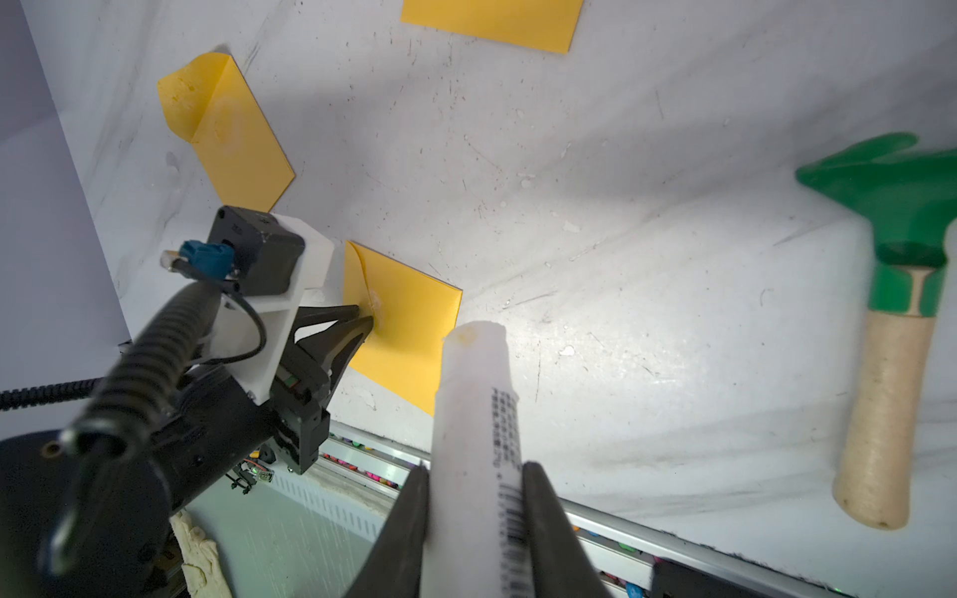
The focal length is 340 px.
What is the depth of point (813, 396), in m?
0.17
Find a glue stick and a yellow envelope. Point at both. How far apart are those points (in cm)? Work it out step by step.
Glue stick: pixel (476, 561), depth ≈ 6.4 cm
Yellow envelope: pixel (410, 302), depth ≈ 26.3 cm
Offset across the image ≈ 6.4 cm
Depth offset = 26.3 − 6.4 = 19.9 cm
Total distance = √(offset across the image² + depth offset²) = √(6.4² + 19.9²) = 20.9 cm
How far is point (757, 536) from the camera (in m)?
0.19
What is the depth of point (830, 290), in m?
0.15
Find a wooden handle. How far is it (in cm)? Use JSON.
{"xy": [865, 474], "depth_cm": 14.3}
